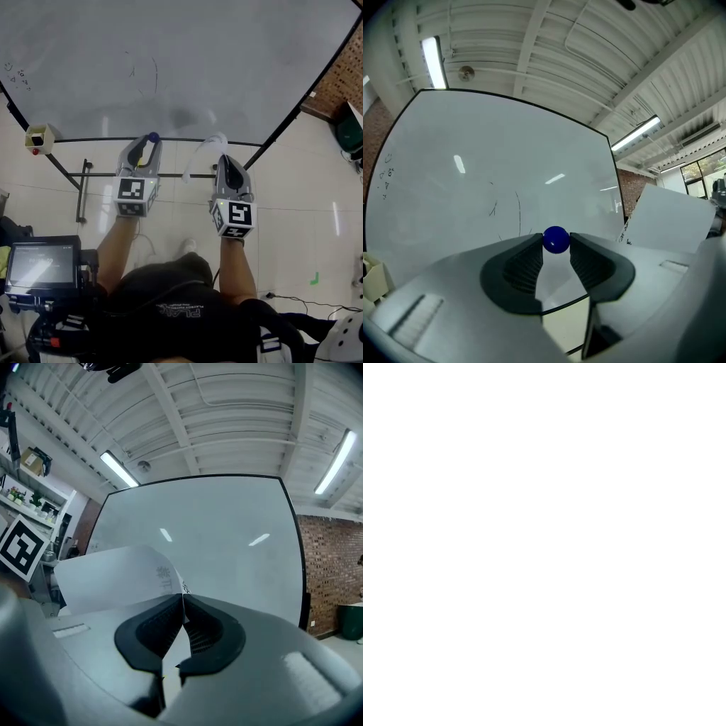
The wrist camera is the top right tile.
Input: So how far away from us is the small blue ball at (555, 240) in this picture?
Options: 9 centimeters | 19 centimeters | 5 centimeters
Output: 9 centimeters
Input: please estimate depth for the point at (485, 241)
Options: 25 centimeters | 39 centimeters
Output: 25 centimeters
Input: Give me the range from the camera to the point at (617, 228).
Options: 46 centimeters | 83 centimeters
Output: 46 centimeters
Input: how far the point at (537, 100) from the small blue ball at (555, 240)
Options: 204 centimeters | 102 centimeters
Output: 204 centimeters
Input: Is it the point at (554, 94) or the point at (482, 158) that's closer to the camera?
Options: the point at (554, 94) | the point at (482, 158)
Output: the point at (482, 158)
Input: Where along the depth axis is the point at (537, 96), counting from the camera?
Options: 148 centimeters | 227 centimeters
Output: 148 centimeters
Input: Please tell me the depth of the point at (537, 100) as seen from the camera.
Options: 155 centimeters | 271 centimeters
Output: 155 centimeters
